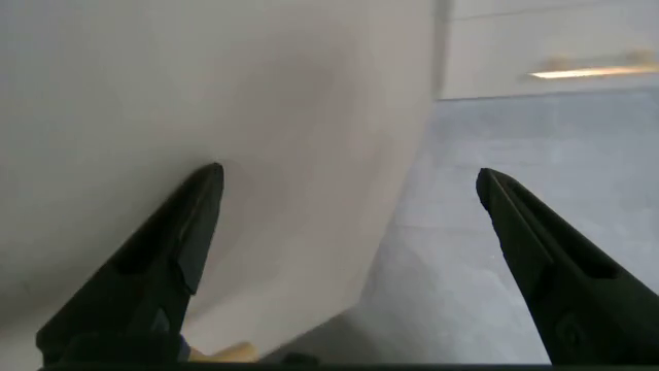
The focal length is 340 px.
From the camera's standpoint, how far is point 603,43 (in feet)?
1.476

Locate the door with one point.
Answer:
[205,94]

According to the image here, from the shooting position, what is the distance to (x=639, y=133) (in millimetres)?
609

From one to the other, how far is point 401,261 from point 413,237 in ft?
0.172

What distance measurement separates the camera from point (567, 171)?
626mm

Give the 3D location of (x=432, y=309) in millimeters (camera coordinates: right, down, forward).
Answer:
(193, 231, 622)

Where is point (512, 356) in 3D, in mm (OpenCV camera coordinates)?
(313, 292, 571)

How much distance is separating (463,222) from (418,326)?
0.698 feet

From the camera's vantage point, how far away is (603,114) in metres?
0.631

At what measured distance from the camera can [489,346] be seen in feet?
1.913

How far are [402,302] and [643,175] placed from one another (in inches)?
19.10

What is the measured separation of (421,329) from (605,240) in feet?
1.175

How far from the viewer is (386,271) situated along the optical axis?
0.664 metres

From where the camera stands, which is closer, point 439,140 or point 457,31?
point 457,31

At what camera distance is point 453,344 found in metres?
0.600

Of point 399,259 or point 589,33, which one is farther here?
point 399,259

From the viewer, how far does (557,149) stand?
2.090ft
